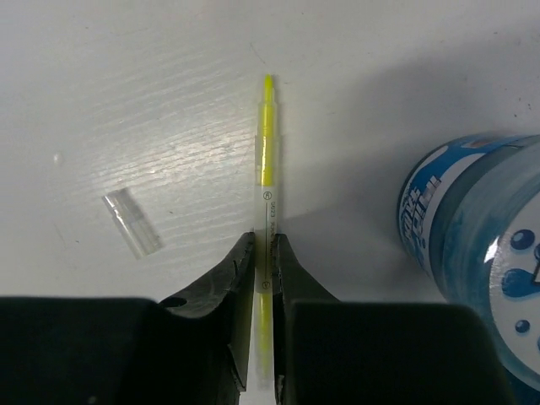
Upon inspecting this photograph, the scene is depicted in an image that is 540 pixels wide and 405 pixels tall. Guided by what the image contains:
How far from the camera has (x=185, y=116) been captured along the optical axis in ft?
0.469

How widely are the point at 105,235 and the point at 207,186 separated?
0.186ft

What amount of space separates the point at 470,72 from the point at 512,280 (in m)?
0.091

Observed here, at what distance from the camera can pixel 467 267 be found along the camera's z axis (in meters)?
0.080

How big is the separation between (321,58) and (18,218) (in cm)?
16.2

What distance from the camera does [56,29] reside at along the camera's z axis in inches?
5.58

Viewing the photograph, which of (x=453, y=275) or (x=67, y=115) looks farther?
(x=67, y=115)

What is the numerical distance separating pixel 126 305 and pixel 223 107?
118mm

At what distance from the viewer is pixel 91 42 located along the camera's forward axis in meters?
0.141

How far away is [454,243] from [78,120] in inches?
6.18

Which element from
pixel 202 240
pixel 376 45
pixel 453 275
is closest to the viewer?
pixel 453 275

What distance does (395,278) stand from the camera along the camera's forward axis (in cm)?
14.7

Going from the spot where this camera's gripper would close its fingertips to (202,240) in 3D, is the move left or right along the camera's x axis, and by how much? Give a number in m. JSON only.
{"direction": "left", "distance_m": 0.029}

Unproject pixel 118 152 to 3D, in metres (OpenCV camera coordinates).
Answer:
(-0.072, -0.022, 0.149)

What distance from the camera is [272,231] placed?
14.6 cm

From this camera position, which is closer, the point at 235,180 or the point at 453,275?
the point at 453,275

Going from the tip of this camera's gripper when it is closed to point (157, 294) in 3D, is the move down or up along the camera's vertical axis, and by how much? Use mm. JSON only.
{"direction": "down", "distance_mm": 27}

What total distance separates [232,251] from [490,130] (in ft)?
0.369

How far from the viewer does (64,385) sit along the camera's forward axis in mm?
29

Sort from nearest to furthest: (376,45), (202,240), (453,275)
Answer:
(453,275) → (376,45) → (202,240)

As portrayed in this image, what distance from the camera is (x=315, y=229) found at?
14.6 cm

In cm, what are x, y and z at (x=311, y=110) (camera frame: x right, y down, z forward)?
(1.4, -3.7, 13.7)

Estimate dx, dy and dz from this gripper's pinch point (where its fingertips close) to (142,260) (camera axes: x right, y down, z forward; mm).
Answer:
(-59, 10, 9)

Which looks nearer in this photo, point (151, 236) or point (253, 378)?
point (253, 378)

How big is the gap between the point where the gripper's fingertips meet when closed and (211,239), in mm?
25

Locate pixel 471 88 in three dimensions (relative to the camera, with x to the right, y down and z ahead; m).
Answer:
(0.077, -0.044, 0.130)

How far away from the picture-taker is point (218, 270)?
0.099m
